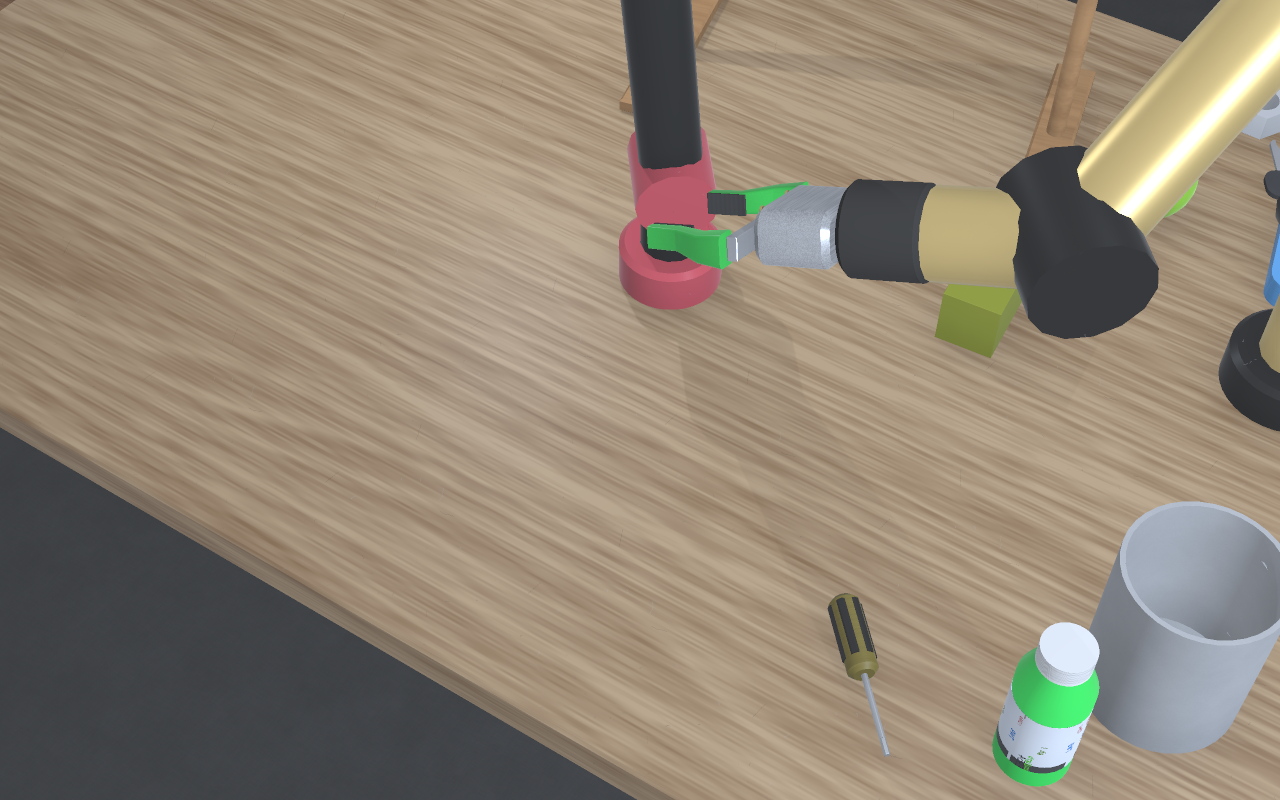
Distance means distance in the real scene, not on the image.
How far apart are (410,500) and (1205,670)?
474mm

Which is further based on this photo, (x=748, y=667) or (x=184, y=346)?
(x=184, y=346)

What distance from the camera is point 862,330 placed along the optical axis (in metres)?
1.160

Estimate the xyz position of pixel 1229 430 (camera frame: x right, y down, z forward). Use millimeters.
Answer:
(377, 20, 1106)

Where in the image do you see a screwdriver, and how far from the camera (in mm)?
(856, 649), 977 mm

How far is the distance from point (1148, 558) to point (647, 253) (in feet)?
1.268

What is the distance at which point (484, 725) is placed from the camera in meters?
1.772

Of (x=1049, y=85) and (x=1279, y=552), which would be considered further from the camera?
(x=1049, y=85)

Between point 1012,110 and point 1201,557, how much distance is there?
0.462m

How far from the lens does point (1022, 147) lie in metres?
1.278

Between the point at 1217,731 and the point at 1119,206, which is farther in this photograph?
the point at 1217,731

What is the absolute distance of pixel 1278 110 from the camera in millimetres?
1275

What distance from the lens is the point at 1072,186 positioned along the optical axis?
0.826m

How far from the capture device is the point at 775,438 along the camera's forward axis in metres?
1.100

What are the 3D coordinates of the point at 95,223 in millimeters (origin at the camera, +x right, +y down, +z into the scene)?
(-385, -125, 1222)

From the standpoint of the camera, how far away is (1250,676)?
35.81 inches

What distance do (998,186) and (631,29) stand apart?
0.865 feet

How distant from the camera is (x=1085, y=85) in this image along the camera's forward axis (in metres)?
1.305
